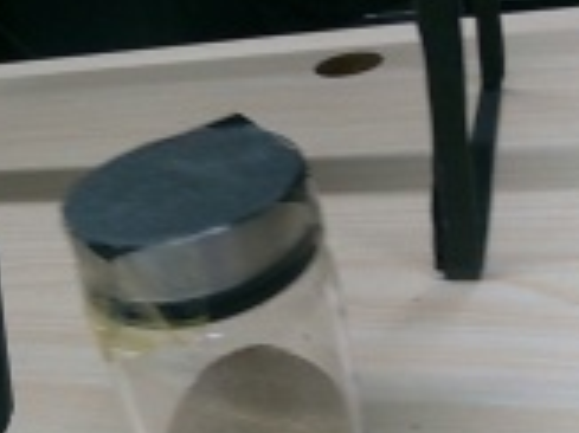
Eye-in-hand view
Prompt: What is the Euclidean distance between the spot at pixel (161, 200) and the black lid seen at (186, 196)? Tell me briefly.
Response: approx 0.2 inches

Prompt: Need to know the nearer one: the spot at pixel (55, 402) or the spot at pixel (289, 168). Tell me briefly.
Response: The spot at pixel (289, 168) sits closer.

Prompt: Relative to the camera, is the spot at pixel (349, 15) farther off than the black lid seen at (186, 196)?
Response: Yes.

